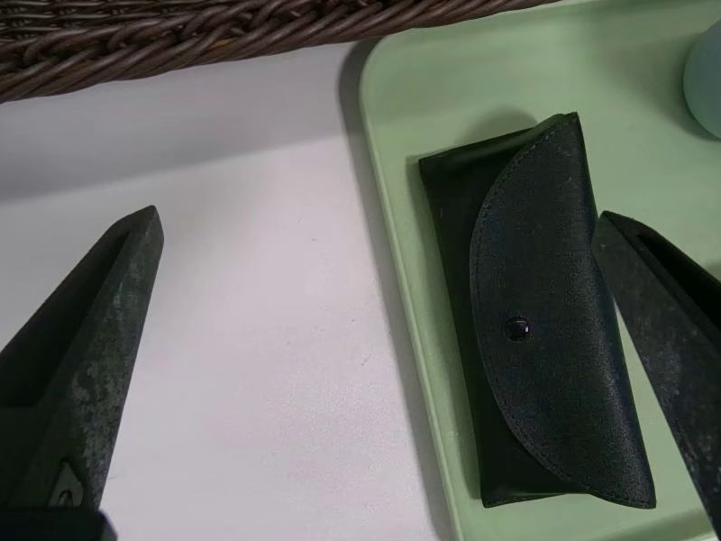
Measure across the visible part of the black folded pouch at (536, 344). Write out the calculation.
True size: about 15.9 cm
Endpoints: (495, 138), (567, 493)
Apparent size = sqrt((567 - 495)^2 + (493 - 138)^2) = 362 px
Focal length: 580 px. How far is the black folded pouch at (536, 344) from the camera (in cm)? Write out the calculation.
Depth = focal length * true size / apparent size = 580 * 15.9 / 362 = 25.5 cm
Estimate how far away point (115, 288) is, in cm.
9.5
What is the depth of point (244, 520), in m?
0.26
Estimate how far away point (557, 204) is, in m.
0.25
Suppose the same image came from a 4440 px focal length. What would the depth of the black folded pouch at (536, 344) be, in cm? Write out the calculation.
Depth = focal length * true size / apparent size = 4440 * 15.9 / 362 = 195.0 cm
